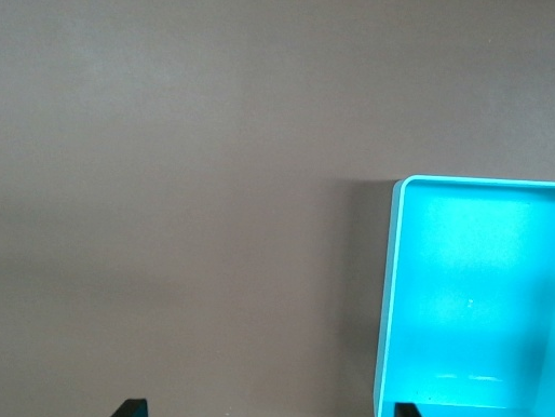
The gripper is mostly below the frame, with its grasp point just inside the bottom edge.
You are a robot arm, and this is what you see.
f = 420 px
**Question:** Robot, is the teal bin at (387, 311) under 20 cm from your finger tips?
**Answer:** nope

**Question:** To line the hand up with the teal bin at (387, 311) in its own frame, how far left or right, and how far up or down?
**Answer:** right 10.3 cm; down 2.9 cm

